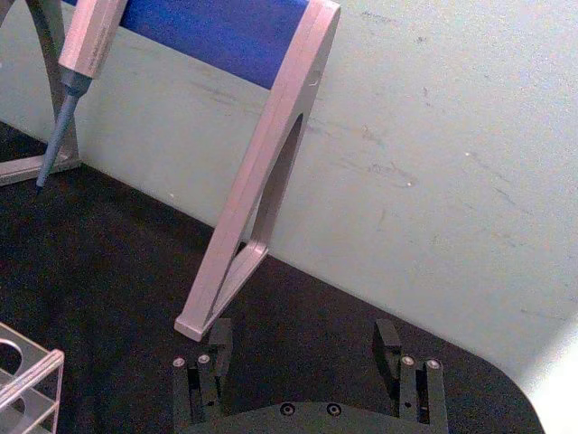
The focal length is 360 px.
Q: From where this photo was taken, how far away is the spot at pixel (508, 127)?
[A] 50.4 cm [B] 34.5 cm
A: B
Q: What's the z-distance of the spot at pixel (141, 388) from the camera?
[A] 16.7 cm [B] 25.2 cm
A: B
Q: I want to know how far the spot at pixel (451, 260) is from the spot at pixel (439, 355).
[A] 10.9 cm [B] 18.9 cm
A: A
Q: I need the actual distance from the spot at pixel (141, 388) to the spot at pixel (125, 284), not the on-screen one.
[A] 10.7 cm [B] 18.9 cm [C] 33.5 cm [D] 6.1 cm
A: A
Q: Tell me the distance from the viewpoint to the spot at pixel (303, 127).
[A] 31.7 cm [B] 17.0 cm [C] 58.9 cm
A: A
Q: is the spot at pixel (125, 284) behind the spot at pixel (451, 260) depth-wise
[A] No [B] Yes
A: A
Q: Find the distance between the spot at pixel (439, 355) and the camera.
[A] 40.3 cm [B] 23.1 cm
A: A
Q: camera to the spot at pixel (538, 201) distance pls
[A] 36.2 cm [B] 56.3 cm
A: A
